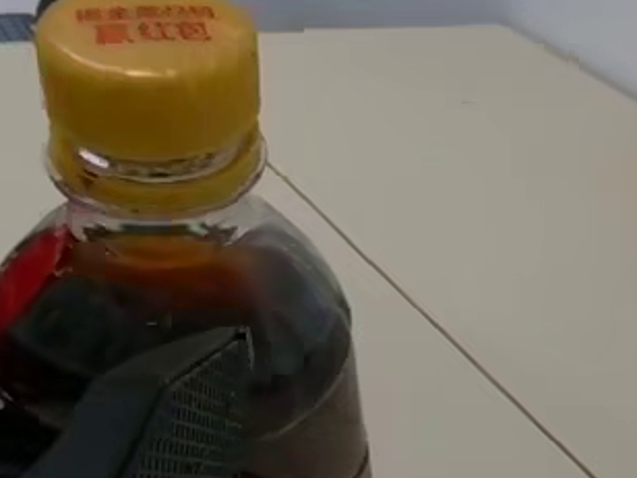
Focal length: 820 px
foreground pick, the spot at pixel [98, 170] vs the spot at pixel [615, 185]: the spot at pixel [98, 170]
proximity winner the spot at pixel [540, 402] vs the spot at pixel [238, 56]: the spot at pixel [238, 56]
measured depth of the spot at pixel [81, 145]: 11 cm
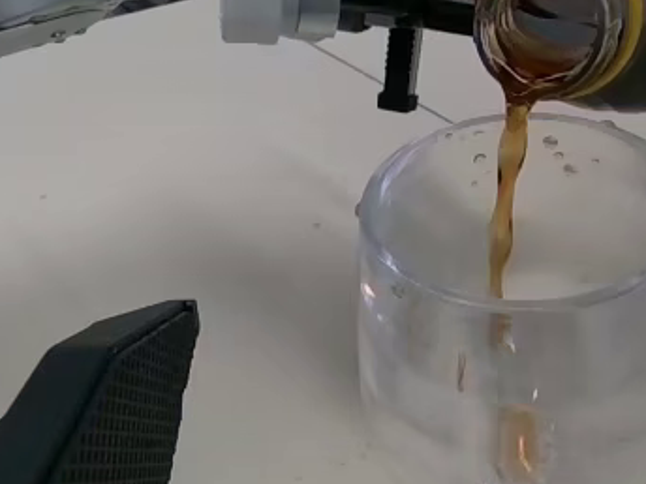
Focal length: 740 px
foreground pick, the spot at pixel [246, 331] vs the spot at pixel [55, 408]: the spot at pixel [55, 408]
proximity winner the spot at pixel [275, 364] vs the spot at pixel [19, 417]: the spot at pixel [19, 417]
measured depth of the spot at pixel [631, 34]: 14 cm
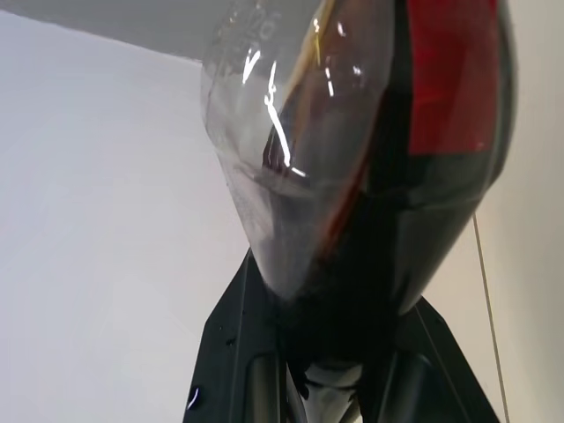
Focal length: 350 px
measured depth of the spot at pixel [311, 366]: 7 cm
